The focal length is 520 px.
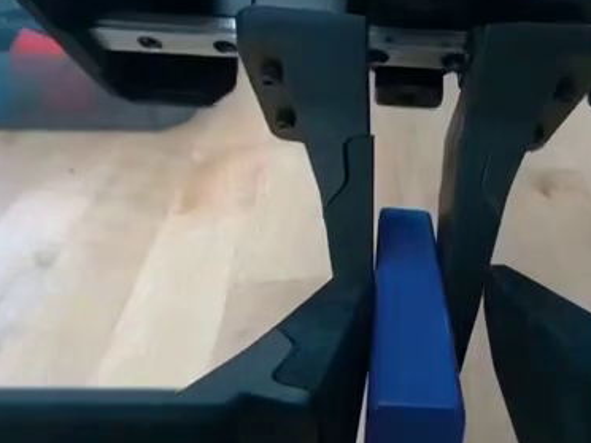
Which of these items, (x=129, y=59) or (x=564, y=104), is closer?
(x=564, y=104)

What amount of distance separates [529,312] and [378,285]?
3.4 cm

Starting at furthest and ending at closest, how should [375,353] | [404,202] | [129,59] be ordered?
[404,202], [129,59], [375,353]

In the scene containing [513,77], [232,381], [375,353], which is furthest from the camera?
[513,77]

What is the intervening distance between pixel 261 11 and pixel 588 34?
0.070 meters

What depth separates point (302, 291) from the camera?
24.1 cm

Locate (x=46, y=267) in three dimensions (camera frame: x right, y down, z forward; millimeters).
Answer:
(-121, 23, 280)

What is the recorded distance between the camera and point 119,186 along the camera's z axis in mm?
325

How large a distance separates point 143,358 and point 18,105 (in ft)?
0.780

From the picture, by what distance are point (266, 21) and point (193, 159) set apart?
0.232m

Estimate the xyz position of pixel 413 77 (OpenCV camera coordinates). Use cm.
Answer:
(3.6, -4.4, 15.3)

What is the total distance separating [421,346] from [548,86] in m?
0.065

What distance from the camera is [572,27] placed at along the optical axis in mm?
100

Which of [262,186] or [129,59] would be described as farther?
[262,186]

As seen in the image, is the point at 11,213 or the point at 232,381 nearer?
the point at 232,381

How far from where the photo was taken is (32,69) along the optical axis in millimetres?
360

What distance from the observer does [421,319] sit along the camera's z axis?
0.093m

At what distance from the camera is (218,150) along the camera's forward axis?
340 mm

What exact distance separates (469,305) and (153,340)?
0.160 meters

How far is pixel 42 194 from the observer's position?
328 mm

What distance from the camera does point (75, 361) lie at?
0.232m

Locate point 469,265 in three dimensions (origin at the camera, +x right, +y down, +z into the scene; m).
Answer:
(0.039, 0.010, 0.111)

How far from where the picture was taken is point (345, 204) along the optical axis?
0.374ft
